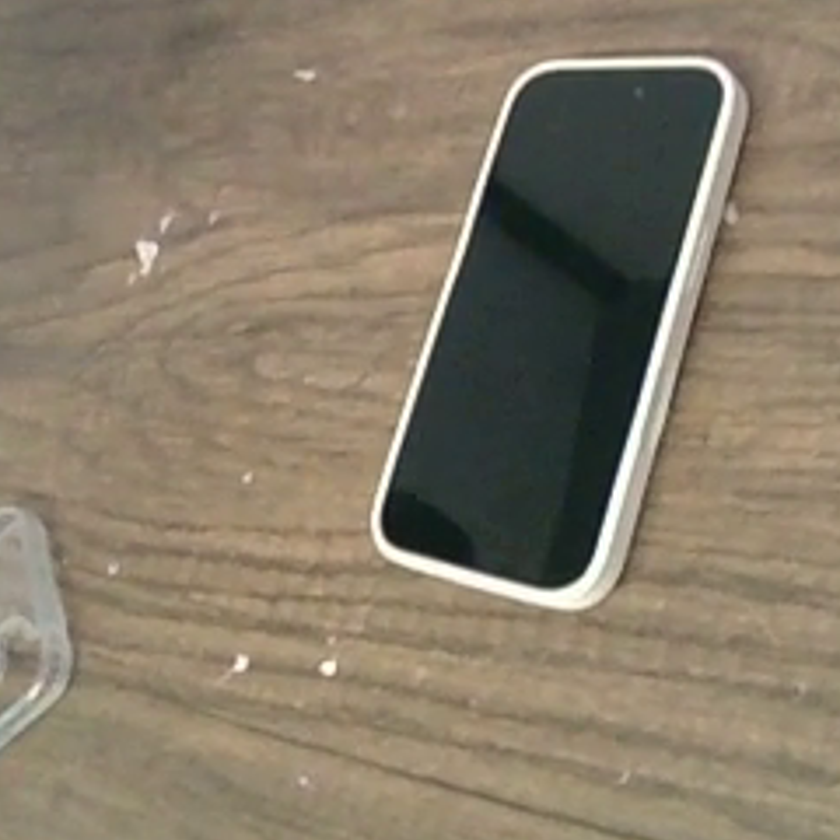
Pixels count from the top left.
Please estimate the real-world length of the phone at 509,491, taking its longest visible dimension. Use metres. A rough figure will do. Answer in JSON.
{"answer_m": 0.15}
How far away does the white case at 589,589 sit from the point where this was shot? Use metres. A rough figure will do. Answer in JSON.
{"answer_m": 0.33}
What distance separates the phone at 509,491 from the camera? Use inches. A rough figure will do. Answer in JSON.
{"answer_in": 14}
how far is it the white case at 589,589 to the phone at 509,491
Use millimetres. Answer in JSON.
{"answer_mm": 35}
